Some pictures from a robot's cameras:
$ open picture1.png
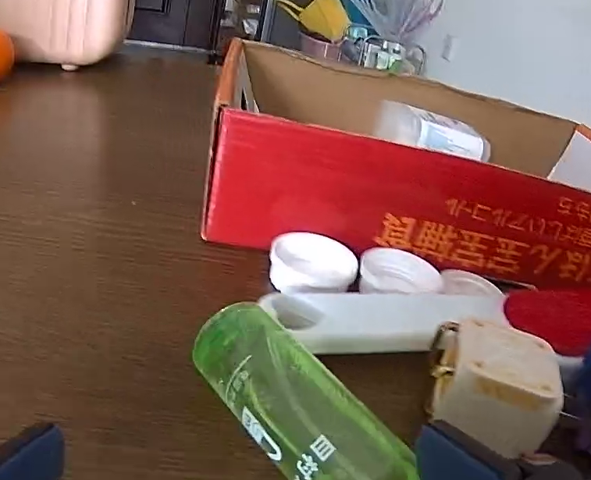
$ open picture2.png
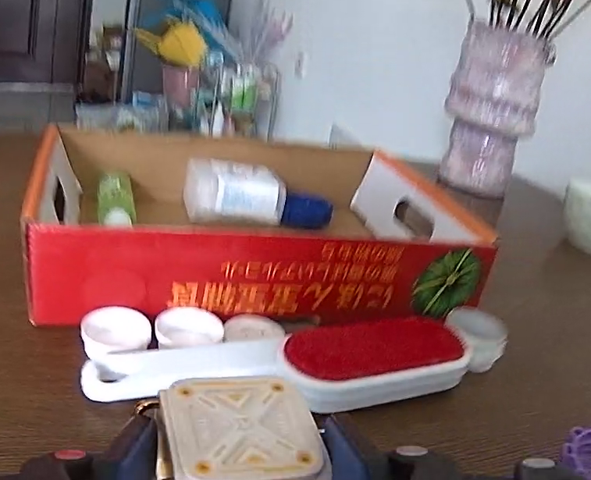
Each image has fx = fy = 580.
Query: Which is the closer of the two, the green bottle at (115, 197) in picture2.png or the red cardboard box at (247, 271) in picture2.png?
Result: The red cardboard box is nearer the lens.
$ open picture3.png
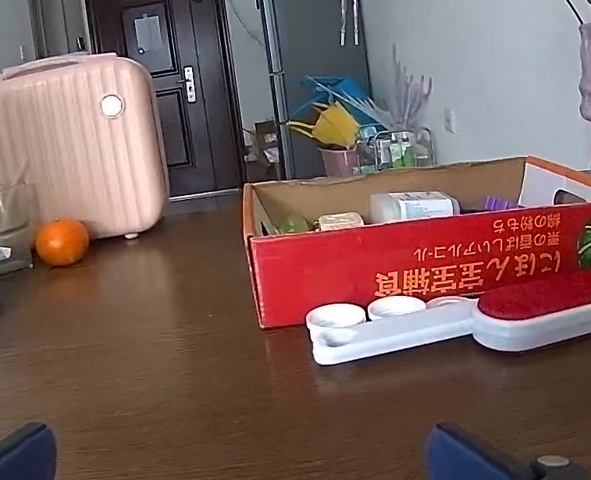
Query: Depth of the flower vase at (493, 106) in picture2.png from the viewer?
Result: Roughly 741 mm.
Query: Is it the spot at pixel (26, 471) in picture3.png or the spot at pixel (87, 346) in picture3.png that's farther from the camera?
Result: That's the spot at pixel (87, 346) in picture3.png.
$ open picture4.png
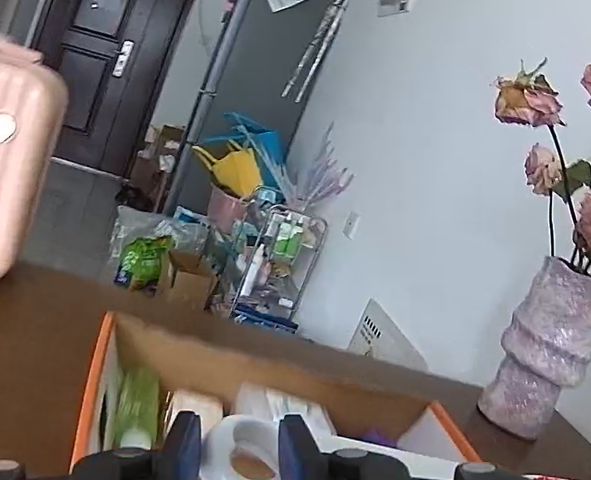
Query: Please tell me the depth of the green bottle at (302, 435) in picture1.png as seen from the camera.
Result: Somewhere near 153 mm.
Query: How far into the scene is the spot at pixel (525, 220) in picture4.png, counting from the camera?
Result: About 1205 mm from the camera.
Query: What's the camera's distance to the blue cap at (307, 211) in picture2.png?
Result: About 535 mm from the camera.
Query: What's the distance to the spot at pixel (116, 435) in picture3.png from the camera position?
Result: About 300 mm.
